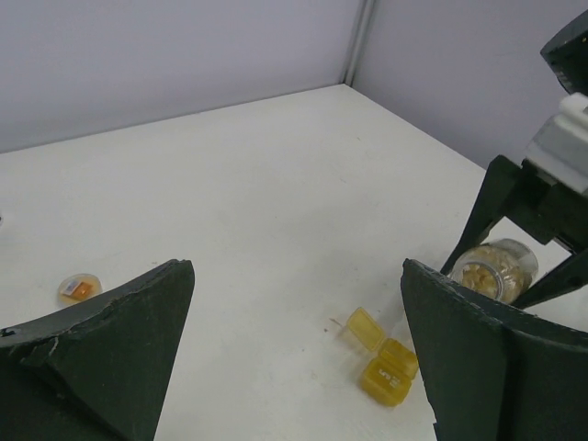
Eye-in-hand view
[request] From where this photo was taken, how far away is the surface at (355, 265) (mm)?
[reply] 460 millimetres.
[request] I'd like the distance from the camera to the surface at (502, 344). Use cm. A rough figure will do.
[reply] 7 centimetres.
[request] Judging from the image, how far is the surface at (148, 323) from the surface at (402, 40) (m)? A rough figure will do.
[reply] 0.84 metres.
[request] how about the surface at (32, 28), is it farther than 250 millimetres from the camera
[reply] Yes.
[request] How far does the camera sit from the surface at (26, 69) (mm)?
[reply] 479 millimetres.
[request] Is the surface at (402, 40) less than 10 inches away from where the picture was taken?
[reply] No.
